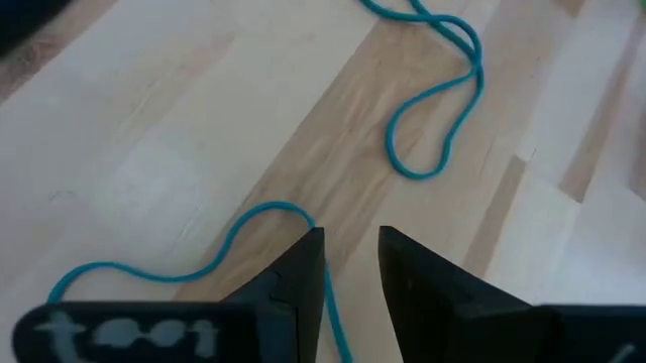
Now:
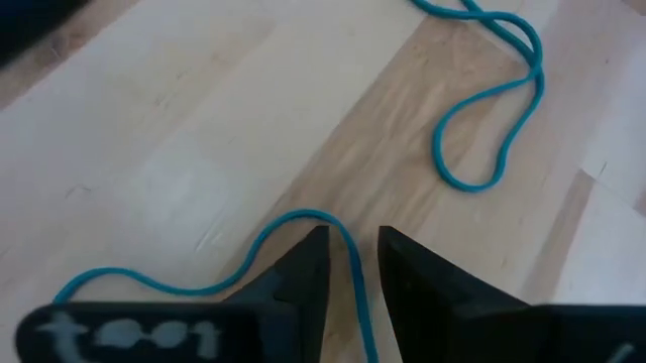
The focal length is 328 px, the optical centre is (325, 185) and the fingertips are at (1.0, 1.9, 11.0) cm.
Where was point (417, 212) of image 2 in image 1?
[372, 199]
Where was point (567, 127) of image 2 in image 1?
[504, 117]
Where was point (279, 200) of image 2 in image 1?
[250, 193]
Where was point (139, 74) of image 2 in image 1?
[112, 81]
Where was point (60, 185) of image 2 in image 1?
[44, 190]
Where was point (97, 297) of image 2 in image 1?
[89, 289]
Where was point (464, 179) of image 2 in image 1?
[414, 168]
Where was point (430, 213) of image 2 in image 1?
[384, 199]
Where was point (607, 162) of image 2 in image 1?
[536, 148]
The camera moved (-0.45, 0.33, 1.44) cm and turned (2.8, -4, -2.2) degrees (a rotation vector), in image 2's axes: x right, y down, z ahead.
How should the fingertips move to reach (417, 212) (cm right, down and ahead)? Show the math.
Match in image 1: (372, 199)
Lens distortion: small
Without the rotation = (372, 199) rotated by (-2.8, 4, 2.2) degrees = (395, 218)
Shift in x = 395 − 417 = -22 px
Pixels from centre = 395 − 325 = 70 px
Depth = (focal length × move right − pixels from centre × move ahead) ÷ shift = (328 × (-0.45) − 70 × 1.44) ÷ (-22) = (-147.6 − 100.8) ÷ (-22) = -248.4 ÷ (-22) = 11.3 cm
Right of the camera = (x − centre x) × depth ÷ focal length = (417 − 325) × 11.3 ÷ 328 = 3.2 cm
Down from the camera = (y − centre y) × depth ÷ focal length = (212 − 185) × 11.3 ÷ 328 = 0.9 cm
Offset = (right, down, depth) − fingertips = (3.2, 0.9, 11.3) − (1.0, 1.9, 11.0) = (2.2, -1.0, 0.3) cm
Between the fingers? maybe
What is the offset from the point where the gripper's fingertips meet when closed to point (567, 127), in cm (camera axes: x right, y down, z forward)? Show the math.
Match in image 1: (504, 117)
Lens distortion: small
Without the rotation = (504, 117) rotated by (-2.8, 4, 2.2) degrees = (536, 139)
Shift in x = 536 − 567 = -31 px
Pixels from centre = 536 − 325 = 211 px
Depth = (focal length × move right − pixels from centre × move ahead) ÷ shift = (328 × (-0.45) − 211 × 1.44) ÷ (-31) = (-147.6 − 303.84) ÷ (-31) = -451.44 ÷ (-31) = 14.6 cm
Right of the camera = (x − centre x) × depth ÷ focal length = (567 − 325) × 14.6 ÷ 328 = 10.8 cm
Down from the camera = (y − centre y) × depth ÷ focal length = (127 − 185) × 14.6 ÷ 328 = -2.6 cm
Offset = (right, down, depth) − fingertips = (10.8, -2.6, 14.6) − (1.0, 1.9, 11.0) = (9.8, -4.5, 3.6) cm
Between the fingers? no
